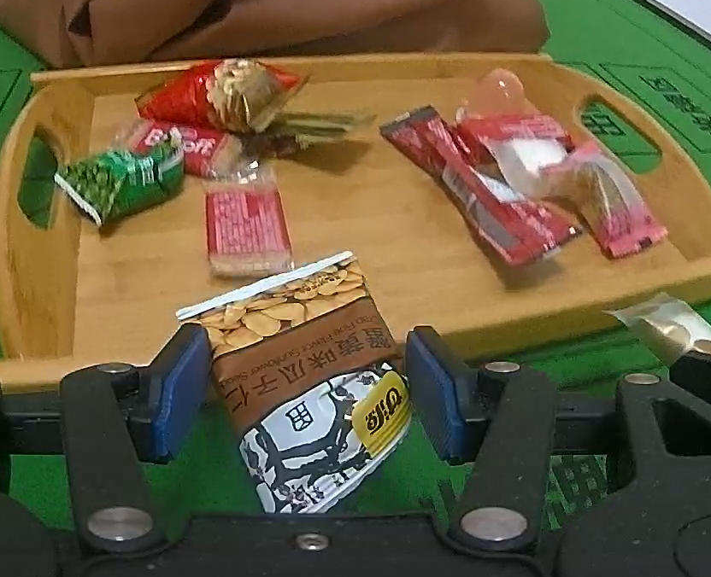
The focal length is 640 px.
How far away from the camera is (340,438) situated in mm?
146

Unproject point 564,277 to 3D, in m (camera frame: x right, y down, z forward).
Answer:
(0.098, -0.003, 0.289)

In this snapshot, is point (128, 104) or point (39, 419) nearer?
point (39, 419)

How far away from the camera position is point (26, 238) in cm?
23.6

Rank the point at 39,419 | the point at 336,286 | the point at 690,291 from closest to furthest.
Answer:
the point at 39,419 < the point at 336,286 < the point at 690,291

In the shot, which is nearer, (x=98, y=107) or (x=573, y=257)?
(x=573, y=257)

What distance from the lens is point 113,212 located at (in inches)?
10.90

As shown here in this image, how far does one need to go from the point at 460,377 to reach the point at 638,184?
28.2cm

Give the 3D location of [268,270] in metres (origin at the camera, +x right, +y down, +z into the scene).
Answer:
(-0.036, -0.008, 0.265)

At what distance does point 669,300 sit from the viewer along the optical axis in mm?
211

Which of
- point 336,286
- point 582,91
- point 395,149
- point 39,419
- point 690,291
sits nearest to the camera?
point 39,419

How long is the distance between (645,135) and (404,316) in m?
0.207

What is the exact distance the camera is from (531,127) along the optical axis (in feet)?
1.190

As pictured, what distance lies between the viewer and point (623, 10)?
700 mm

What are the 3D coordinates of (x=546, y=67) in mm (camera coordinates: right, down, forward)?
(140, -155, 426)

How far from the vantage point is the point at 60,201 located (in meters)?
0.278

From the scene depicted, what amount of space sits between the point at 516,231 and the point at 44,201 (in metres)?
0.237

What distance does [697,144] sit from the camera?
0.439m

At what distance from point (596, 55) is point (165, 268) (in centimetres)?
47.9

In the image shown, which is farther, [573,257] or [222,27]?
[222,27]

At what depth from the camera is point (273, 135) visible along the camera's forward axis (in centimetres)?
33.4

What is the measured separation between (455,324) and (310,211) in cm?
10.6

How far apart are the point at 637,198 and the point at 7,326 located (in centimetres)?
29.6
